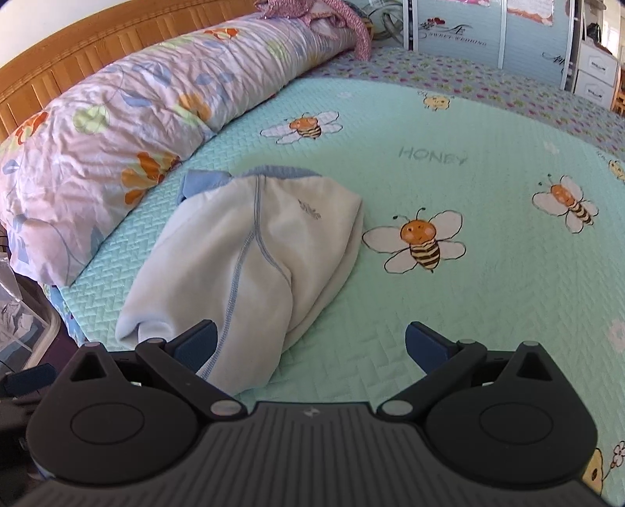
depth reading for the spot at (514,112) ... 58.9cm
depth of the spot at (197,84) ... 55.1cm
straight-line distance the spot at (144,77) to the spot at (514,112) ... 94.1cm
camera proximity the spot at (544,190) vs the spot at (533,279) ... the spot at (533,279)
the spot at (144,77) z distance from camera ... 47.8cm
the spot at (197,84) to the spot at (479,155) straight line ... 62.4cm
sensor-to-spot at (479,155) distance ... 46.0cm
